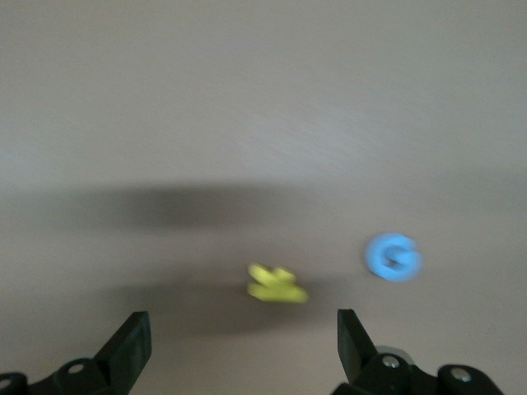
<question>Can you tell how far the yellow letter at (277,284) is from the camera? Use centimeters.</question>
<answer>21.4 centimeters.</answer>
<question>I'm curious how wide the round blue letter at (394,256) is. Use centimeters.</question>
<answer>4.0 centimeters.</answer>
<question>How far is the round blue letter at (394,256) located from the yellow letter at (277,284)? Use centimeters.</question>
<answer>8.3 centimeters.</answer>
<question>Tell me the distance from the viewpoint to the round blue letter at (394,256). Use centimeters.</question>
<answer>22.0 centimeters.</answer>
